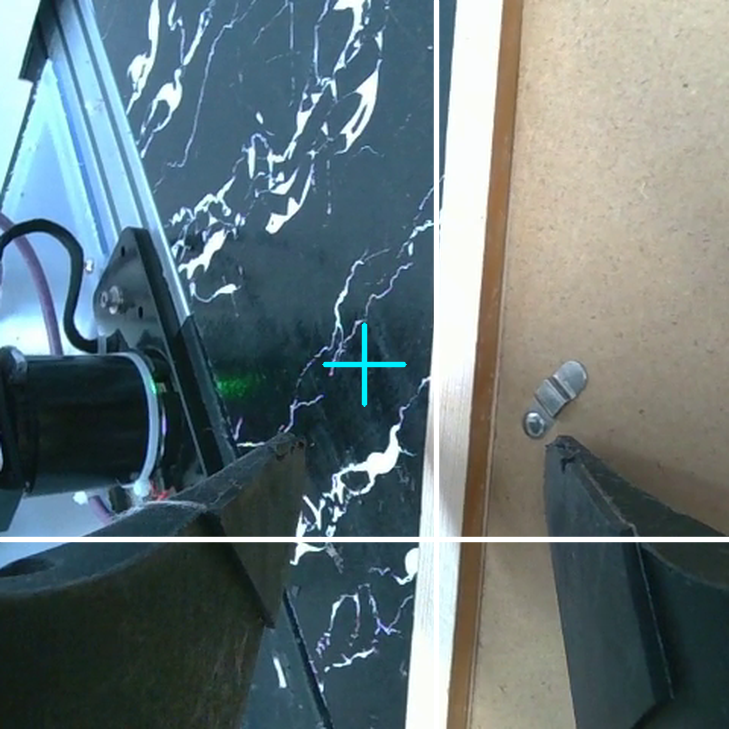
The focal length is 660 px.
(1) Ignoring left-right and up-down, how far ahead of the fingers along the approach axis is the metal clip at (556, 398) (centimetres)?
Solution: 1.0 cm
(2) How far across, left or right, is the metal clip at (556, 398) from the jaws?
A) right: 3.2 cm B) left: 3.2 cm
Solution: A) right: 3.2 cm
